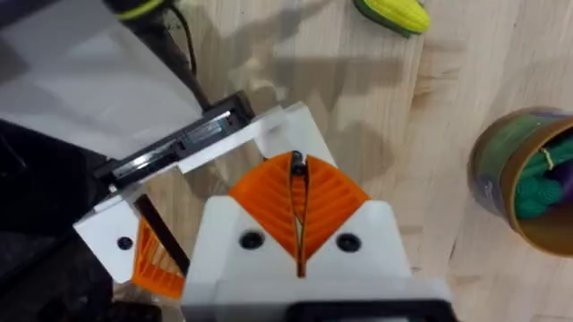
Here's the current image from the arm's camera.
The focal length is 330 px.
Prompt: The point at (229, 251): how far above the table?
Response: 290 mm

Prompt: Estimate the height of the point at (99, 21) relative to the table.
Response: 270 mm

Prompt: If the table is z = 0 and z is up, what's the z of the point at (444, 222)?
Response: 0 mm

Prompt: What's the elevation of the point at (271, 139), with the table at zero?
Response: 182 mm

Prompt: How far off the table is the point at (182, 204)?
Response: 0 mm

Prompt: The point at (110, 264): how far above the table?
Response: 192 mm

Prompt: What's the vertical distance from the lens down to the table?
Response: 383 mm

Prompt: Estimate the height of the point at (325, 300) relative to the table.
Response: 315 mm

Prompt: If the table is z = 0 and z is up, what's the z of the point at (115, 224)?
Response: 191 mm

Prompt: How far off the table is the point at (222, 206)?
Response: 270 mm

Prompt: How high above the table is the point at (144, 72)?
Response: 241 mm

